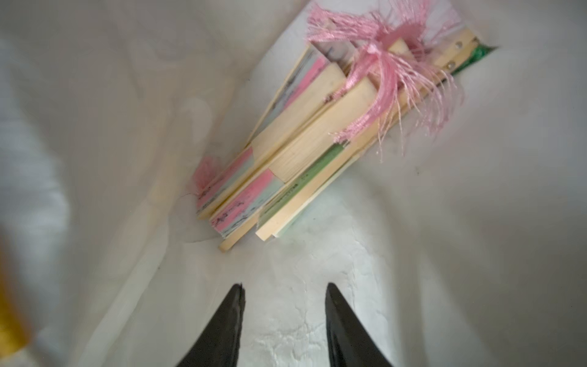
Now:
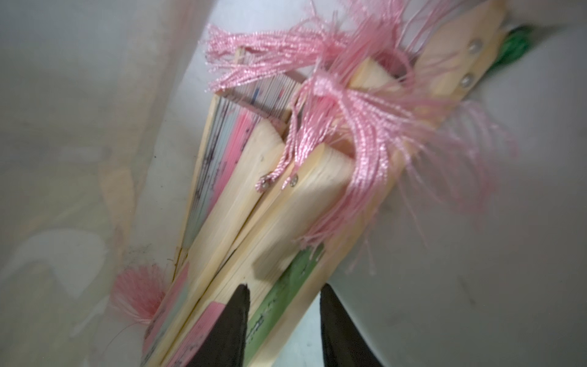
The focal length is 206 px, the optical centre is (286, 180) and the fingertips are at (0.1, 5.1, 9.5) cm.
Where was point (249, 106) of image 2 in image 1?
[324, 56]
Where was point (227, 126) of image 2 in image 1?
[308, 64]
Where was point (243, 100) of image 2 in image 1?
[321, 51]
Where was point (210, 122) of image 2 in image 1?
[300, 59]
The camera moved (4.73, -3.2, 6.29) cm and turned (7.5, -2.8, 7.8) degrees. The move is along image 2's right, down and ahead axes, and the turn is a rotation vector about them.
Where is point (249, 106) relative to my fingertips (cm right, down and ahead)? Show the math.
Same point in image 1: (324, 56)
Lens distortion: small
With the camera's turn undone = (324, 56) rotated by (-7.5, 2.8, -7.8) degrees = (317, 85)
Parallax in x = 317 − 249 = 68 px
Pixels from centre = 317 − 286 = 31 px
Depth = (focal length × move right − pixels from centre × move ahead) ÷ parallax = (206 × 4.73 − 31 × 6.29) ÷ 68 = (974.38 − 194.99) ÷ 68 = 779.39 ÷ 68 = 11.5 cm
Right of the camera ≈ -2.0 cm
Down from the camera ≈ -3.9 cm
From the fingertips = (right, down, depth) − fingertips = (-2.0, -3.9, 11.5) − (0.1, 5.1, 9.5) = (-2.1, -9.0, 2.0) cm
Between the fingers? no
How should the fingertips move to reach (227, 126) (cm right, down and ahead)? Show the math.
Same point in image 1: (308, 64)
Lens distortion: small
With the camera's turn undone = (308, 64) rotated by (-7.5, 2.8, -7.8) degrees = (303, 94)
Parallax in x = 303 − 227 = 76 px
Pixels from centre = 303 − 286 = 17 px
Depth = (focal length × move right − pixels from centre × move ahead) ÷ parallax = (206 × 4.73 − 17 × 6.29) ÷ 76 = (974.38 − 106.93) ÷ 76 = 867.45 ÷ 76 = 11.4 cm
Right of the camera ≈ -3.2 cm
Down from the camera ≈ -2.8 cm
From the fingertips = (right, down, depth) − fingertips = (-3.2, -2.8, 11.4) − (0.1, 5.1, 9.5) = (-3.3, -7.9, 1.9) cm
Between the fingers? no
